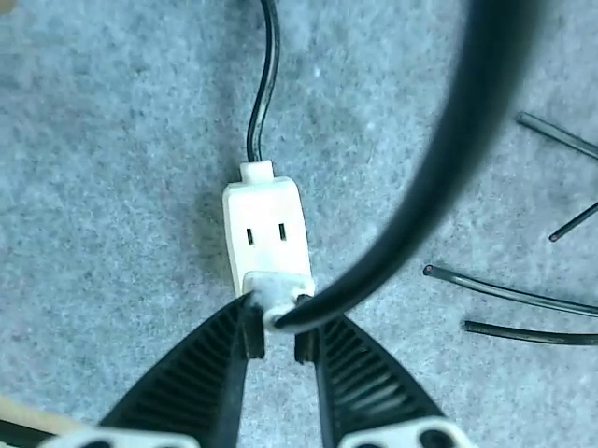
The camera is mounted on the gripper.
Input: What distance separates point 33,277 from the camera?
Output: Approximately 157 millimetres.
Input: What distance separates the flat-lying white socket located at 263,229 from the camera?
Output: Approximately 153 millimetres.
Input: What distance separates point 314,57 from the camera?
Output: Approximately 160 millimetres.
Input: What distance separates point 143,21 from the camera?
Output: Approximately 145 millimetres.
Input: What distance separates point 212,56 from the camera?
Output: Approximately 152 millimetres.
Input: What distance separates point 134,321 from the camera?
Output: Approximately 168 millimetres.
